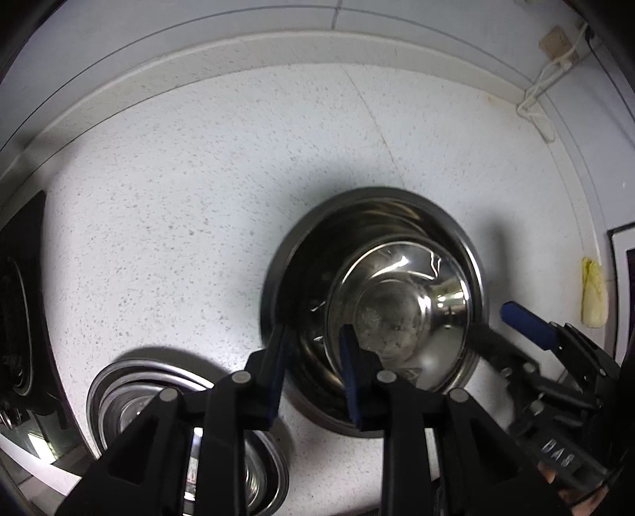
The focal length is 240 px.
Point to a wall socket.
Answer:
(556, 42)

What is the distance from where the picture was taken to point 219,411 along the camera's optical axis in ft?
0.204

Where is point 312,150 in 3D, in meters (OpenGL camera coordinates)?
(-0.002, 0.107, -0.206)

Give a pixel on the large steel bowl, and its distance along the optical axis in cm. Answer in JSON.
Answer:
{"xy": [302, 278], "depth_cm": 15.1}

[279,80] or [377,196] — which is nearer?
[377,196]

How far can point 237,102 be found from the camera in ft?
0.675

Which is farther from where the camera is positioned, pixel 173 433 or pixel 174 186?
pixel 174 186

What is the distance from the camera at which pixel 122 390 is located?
4.95 inches

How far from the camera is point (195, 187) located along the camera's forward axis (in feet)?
0.620

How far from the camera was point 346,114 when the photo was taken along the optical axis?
219 mm

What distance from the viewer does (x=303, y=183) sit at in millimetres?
201

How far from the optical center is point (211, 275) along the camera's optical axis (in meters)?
0.183

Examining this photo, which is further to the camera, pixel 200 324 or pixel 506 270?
pixel 506 270

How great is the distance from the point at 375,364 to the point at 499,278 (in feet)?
0.728

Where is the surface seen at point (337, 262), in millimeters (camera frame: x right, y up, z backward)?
(15, 3, -157)

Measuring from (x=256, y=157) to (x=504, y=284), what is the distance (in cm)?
29.4

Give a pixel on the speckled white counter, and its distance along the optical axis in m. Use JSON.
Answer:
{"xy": [199, 199], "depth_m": 0.188}

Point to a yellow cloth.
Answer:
(593, 294)

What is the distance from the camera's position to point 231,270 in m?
0.186

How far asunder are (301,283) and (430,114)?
0.879ft

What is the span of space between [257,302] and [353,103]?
9.01 inches
